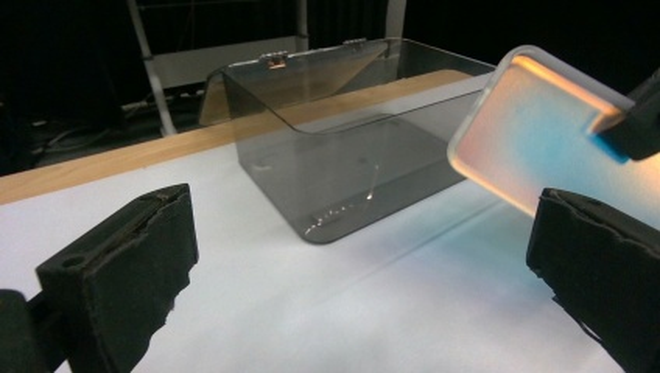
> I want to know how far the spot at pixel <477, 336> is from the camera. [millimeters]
Approx. 209 millimeters
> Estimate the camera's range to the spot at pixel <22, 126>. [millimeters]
Approx. 1449 millimeters
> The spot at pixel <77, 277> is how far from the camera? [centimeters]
Approx. 5.4 centimeters
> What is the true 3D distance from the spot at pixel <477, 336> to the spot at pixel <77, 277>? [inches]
Approx. 8.6 inches
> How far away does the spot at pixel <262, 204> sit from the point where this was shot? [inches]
Approx. 12.1 inches
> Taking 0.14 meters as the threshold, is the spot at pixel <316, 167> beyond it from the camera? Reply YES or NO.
YES
